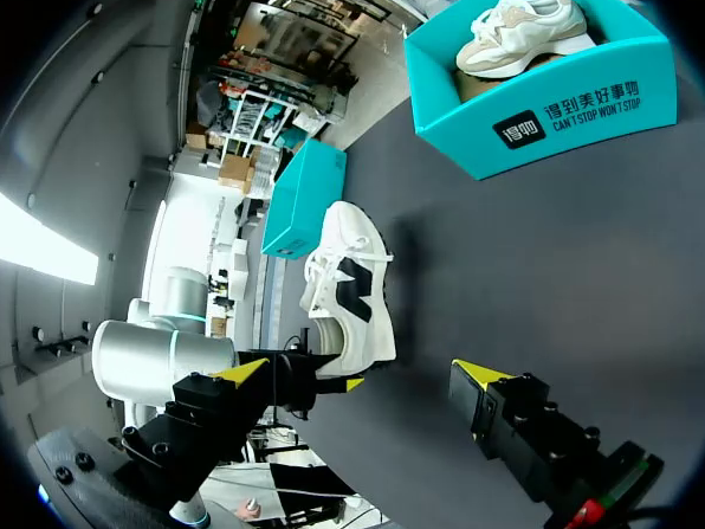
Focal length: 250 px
Which one is more distant from the lens: point <386, 482> or point <241, 84>? Point <241, 84> is the farther one.
If I'm looking through this camera, how far away is point <247, 253>? Round it. The camera is 2.3 metres from point <247, 253>.
What's the distance to point <422, 184> from the camera position? Round it. 0.4 metres from the camera.
Can you estimate how far point <422, 184> is from point <275, 168>? Round it. About 1.6 metres.
I need to know which of point <356, 292> and point <275, 168> is farther from the camera. I'd go with point <275, 168>.
What's the depth to point <162, 257>? Round it. It's about 3.7 metres away.
